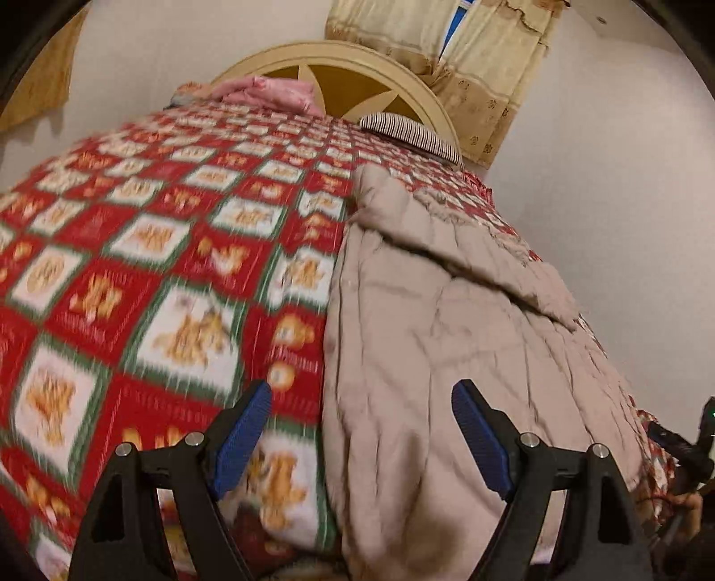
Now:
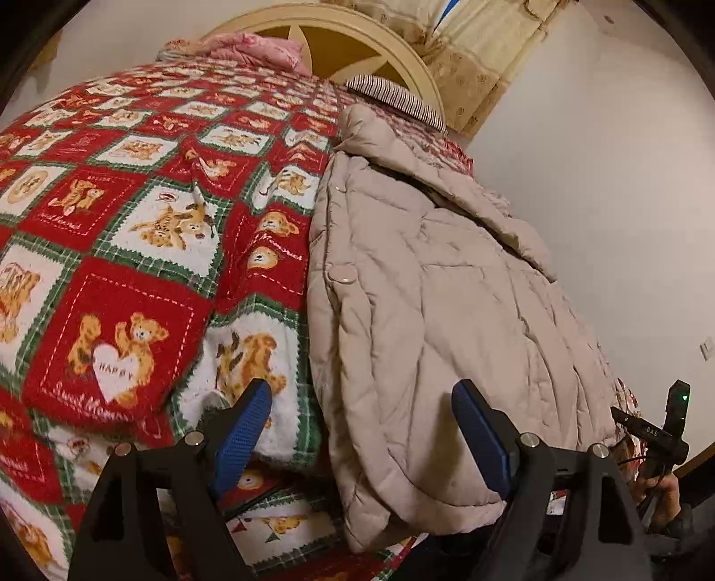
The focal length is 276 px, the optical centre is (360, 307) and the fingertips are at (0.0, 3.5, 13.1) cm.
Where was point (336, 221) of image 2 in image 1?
[347, 334]
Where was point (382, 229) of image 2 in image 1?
[394, 331]
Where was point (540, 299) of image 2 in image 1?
[557, 364]
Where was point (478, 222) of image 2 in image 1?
[496, 288]
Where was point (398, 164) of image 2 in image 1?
[411, 237]
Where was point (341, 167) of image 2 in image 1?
[354, 252]
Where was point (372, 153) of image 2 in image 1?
[384, 227]
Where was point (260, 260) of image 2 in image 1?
[278, 378]
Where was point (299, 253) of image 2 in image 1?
[315, 362]
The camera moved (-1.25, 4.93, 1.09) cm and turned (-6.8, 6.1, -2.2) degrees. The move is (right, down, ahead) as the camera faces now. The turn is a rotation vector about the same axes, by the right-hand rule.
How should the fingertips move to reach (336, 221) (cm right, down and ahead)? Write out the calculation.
Same point in image 1: (347, 334)
Lens distortion: small
Corrected for the turn = (347, 334) rotated by (6.8, -6.1, 2.2) degrees = (317, 300)
Parallax in y = 300 - 221 = 79 px
Pixels from centre = 300 - 307 = -7 px
Depth = (focal length * move down - pixels from centre * move ahead) / parallax = (276 * 4.93 - (-7) * 1.09) / 79 = (1360.68 - (-7.63)) / 79 = 1368.31 / 79 = 17.3 cm
Right of the camera: about -1.6 cm
Down from the camera: about -5.6 cm
From the fingertips = (right, down, depth) - fingertips = (-1.6, -5.6, 17.3) - (0.0, 3.5, 13.1) = (-1.6, -9.1, 4.2) cm
Between the fingers? no
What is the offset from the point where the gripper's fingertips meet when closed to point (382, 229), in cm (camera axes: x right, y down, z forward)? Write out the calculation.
Same point in image 1: (394, 331)
Lens distortion: small
Corrected for the turn = (394, 331) rotated by (6.8, -6.1, 2.2) degrees = (364, 299)
Parallax in y = 299 - 229 = 70 px
Pixels from centre = 299 - 307 = -8 px
Depth = (focal length * move down - pixels from centre * move ahead) / parallax = (276 * 4.93 - (-8) * 1.09) / 70 = (1360.68 - (-8.72)) / 70 = 1369.4 / 70 = 19.6 cm
Right of the camera: about 1.6 cm
Down from the camera: about -5.7 cm
From the fingertips = (right, down, depth) - fingertips = (1.6, -5.7, 19.6) - (0.0, 3.5, 13.1) = (1.6, -9.2, 6.5) cm
Between the fingers? no
